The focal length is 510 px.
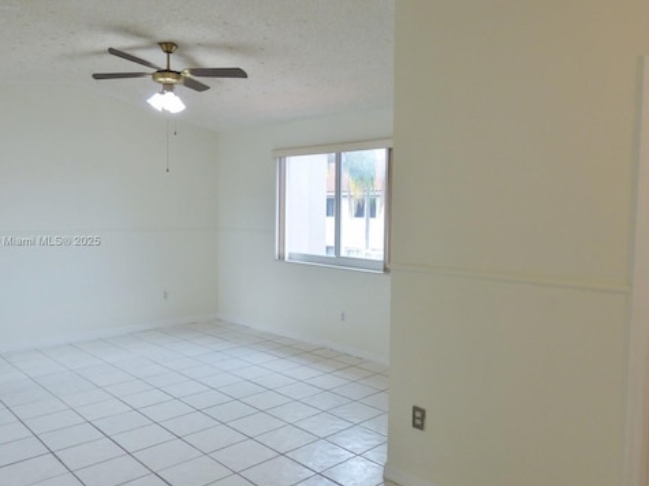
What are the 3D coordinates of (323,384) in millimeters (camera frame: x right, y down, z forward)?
(-3, 1143, 4148)

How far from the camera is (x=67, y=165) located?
17.8ft

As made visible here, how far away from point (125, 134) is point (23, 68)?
1.38 m

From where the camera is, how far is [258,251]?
236 inches

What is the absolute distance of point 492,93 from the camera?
2178 millimetres

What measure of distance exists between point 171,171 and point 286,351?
2.60 metres

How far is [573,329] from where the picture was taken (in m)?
1.96

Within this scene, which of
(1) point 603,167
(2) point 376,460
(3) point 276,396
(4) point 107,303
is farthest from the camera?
(4) point 107,303

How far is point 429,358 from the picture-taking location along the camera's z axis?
246 cm

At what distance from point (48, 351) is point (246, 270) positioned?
214 cm

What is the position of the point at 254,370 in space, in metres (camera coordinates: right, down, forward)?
(-0.60, 1.12, 4.53)

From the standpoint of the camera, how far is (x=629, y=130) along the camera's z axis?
1.80 m

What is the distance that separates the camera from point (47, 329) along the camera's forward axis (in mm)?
5387

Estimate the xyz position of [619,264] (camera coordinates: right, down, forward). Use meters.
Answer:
(1.11, 0.08, 1.84)

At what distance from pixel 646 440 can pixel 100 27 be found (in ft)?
12.2

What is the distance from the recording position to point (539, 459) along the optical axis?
2080 mm

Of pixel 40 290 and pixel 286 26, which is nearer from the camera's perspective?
pixel 286 26

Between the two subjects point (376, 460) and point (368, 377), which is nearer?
point (376, 460)

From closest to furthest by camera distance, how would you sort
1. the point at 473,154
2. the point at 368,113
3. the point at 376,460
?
the point at 473,154 → the point at 376,460 → the point at 368,113

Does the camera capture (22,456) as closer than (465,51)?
No

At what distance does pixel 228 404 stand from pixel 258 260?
2448 mm

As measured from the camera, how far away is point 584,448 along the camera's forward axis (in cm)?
195

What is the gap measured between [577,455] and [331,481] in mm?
1249
